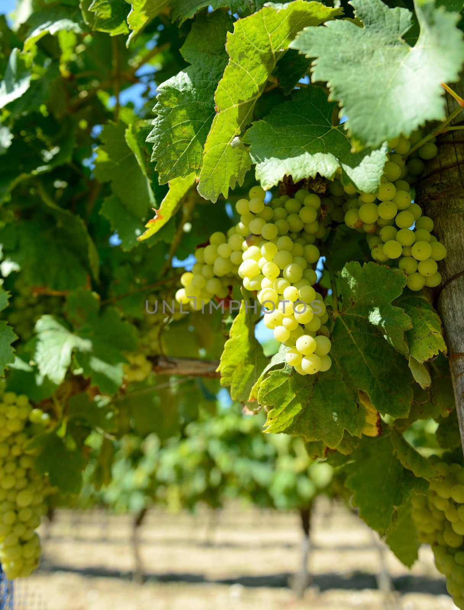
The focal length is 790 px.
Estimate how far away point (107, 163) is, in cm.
73.0
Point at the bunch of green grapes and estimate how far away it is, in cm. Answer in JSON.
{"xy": [271, 272], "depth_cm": 54.6}
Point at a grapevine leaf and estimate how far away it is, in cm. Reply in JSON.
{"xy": [189, 100], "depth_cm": 55.8}
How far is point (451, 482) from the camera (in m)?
0.63
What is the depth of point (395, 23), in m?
0.48
